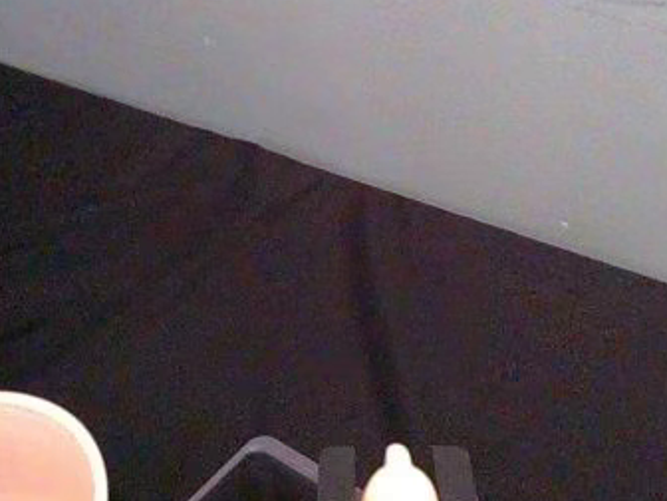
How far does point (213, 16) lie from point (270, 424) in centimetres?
31.7

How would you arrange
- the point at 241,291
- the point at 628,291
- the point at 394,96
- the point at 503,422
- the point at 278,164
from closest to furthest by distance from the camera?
the point at 503,422 → the point at 628,291 → the point at 241,291 → the point at 394,96 → the point at 278,164

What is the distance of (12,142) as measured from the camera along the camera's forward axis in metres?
0.641

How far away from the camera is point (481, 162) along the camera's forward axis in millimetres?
474

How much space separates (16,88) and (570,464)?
0.603 meters

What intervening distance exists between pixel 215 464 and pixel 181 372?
65 millimetres

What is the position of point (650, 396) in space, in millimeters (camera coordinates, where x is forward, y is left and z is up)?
(363, -148, -68)

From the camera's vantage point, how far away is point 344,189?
0.528m

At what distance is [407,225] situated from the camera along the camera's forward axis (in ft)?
1.604

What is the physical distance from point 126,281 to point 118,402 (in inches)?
3.89

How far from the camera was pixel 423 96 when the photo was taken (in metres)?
0.475

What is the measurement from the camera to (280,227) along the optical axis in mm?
500

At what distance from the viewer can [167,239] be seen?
50.6 centimetres

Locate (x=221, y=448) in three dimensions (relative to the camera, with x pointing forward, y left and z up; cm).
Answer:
(36.4, 5.1, -9.1)

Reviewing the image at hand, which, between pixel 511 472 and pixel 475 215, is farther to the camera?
pixel 475 215

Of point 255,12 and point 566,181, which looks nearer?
point 566,181

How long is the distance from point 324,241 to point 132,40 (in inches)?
10.78

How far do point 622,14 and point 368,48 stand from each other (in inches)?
6.47

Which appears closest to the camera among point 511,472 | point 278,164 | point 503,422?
point 511,472

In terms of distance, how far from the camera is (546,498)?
0.326 meters

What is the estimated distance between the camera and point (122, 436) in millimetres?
377

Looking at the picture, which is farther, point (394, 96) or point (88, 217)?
point (88, 217)

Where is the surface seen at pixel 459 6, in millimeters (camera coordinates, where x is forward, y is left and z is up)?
(426, -70, 135)
